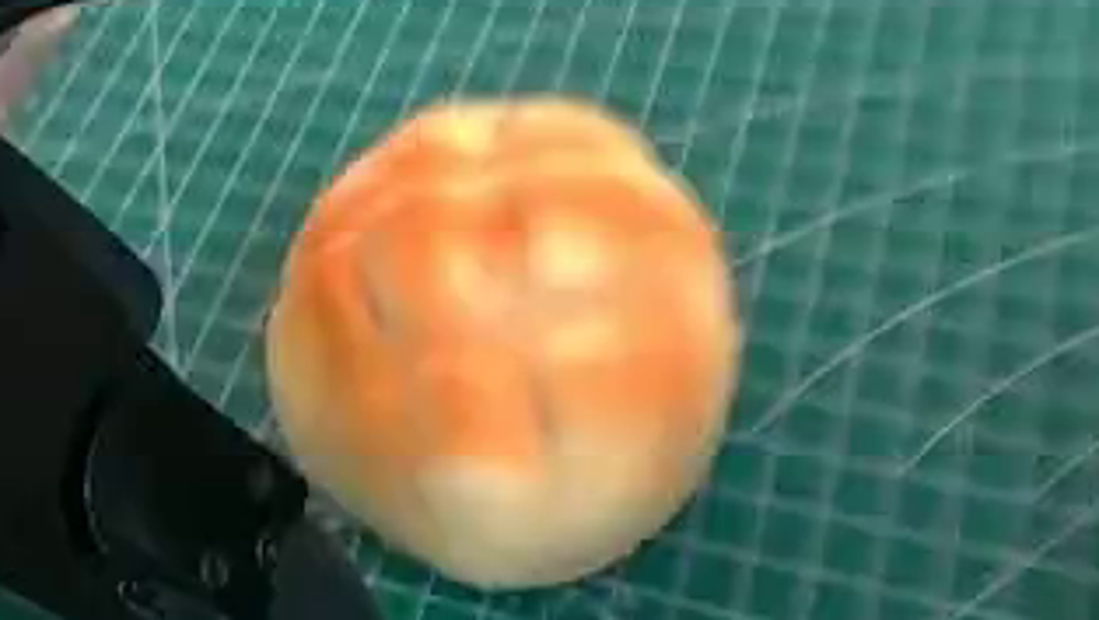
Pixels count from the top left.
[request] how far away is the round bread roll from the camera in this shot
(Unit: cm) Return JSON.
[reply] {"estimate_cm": 19.3}
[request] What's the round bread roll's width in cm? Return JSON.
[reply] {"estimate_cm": 7.6}
